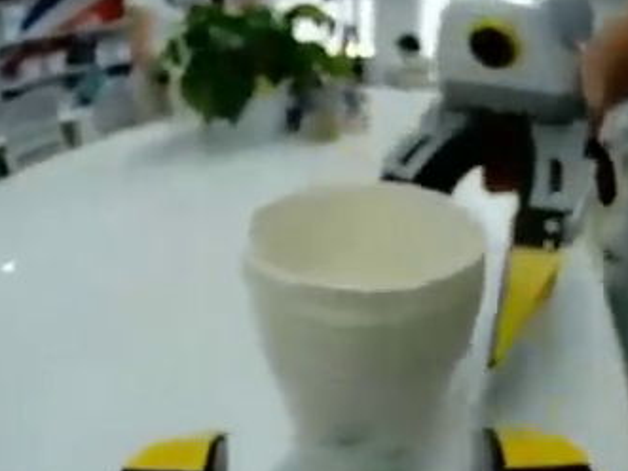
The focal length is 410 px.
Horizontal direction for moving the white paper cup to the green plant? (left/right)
Left
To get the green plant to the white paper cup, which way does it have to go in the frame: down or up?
Down
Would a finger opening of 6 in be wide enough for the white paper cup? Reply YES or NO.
YES
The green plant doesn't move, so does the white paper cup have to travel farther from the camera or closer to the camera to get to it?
Farther
